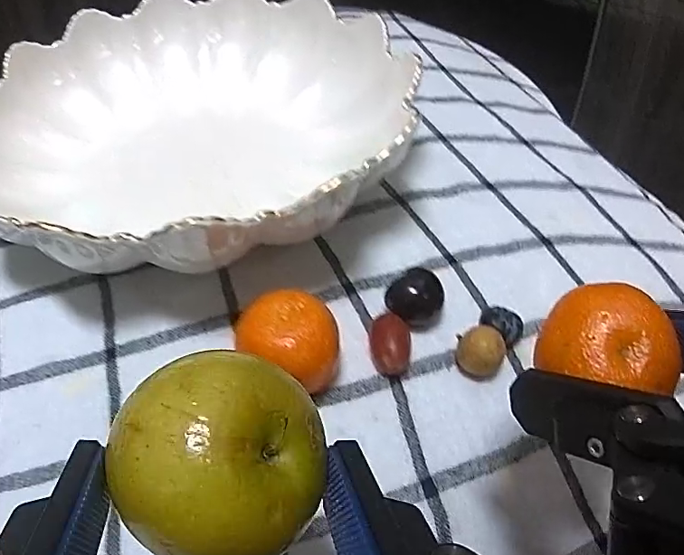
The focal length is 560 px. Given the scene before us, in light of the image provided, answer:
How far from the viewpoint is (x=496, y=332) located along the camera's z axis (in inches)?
9.49

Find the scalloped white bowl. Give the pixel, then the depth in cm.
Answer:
(186, 231), 20.6 cm

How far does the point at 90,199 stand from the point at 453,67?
11.98 inches

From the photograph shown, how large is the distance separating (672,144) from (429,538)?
60.5 centimetres

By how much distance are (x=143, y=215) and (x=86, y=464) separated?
223 mm

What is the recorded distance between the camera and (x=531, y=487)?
20.8cm

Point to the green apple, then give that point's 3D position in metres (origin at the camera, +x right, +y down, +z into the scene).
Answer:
(215, 462), at (-0.021, 0.032, 0.091)

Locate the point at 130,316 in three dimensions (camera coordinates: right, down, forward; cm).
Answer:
(-10.3, 1.9, 25.7)

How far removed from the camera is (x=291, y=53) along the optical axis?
383 mm

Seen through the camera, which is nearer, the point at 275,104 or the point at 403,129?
the point at 403,129

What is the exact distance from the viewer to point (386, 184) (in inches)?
13.12

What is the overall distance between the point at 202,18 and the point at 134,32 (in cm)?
5.3

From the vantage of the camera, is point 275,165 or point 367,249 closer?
point 367,249

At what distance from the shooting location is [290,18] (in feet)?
1.242

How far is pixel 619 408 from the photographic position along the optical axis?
0.375ft

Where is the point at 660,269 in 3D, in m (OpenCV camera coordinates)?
(0.190, -0.007, 0.290)

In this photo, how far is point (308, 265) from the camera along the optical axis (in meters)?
0.287

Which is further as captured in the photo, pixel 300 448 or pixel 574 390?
pixel 574 390

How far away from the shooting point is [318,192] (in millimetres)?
223
